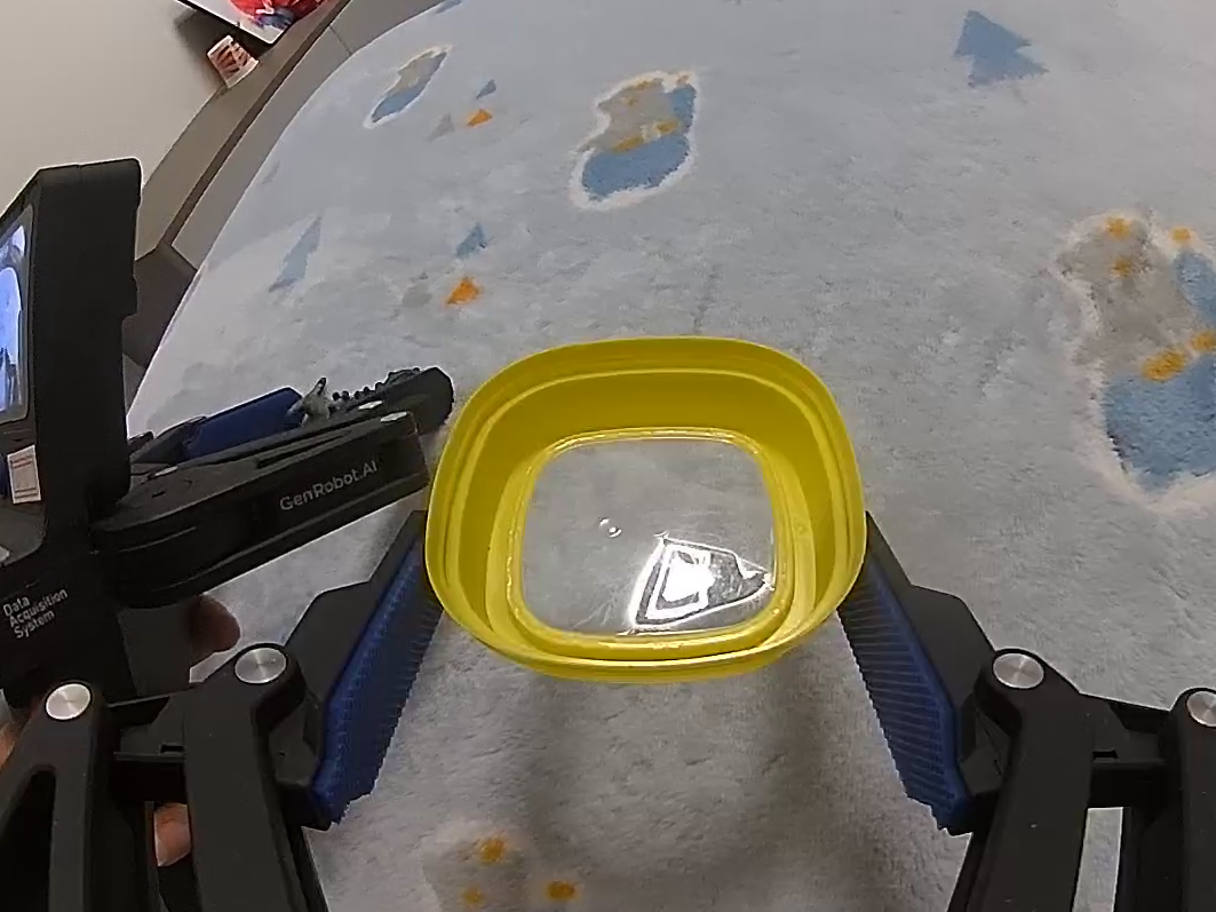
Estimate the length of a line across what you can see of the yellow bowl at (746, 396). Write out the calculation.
Physical size ≈ 7.3 cm
Opposite edges: (429, 514), (863, 504)
Size in pixels = √((863 - 429)² + (514 - 504)²) = 434 px
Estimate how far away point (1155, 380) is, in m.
0.139
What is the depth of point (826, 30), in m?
0.275
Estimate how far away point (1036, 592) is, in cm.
12.8
